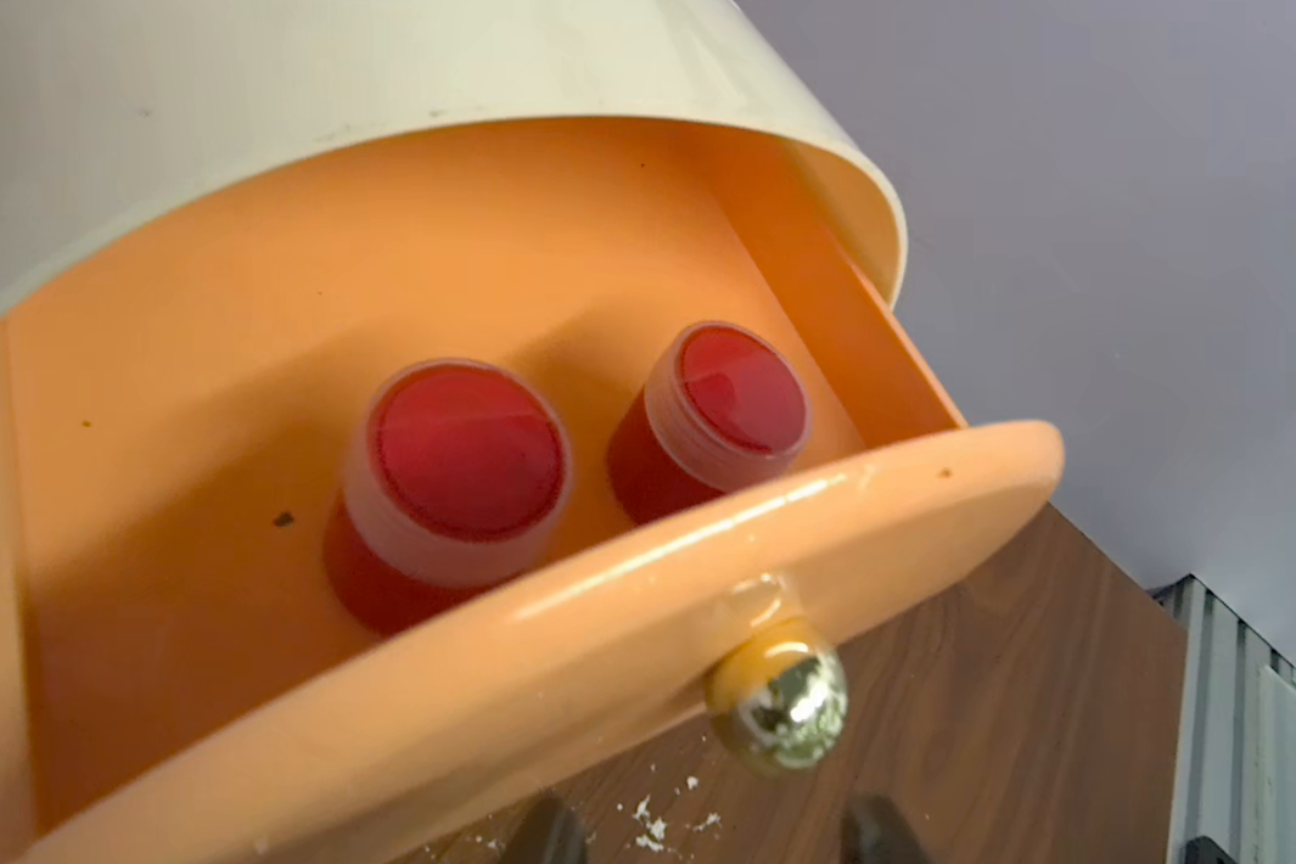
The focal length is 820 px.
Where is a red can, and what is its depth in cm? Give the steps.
Pixel: (713, 427)
Edge pixels: (609, 445), (797, 378)
Apparent size = √((797 − 609)² + (445 − 378)²) = 200 px
Physical size ≈ 4.2 cm
Depth = focal length × physical size ÷ apparent size = 820 × 4.2 ÷ 200 = 17.2 cm
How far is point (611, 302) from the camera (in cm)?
20.5
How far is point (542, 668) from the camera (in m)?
0.089
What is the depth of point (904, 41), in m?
0.570
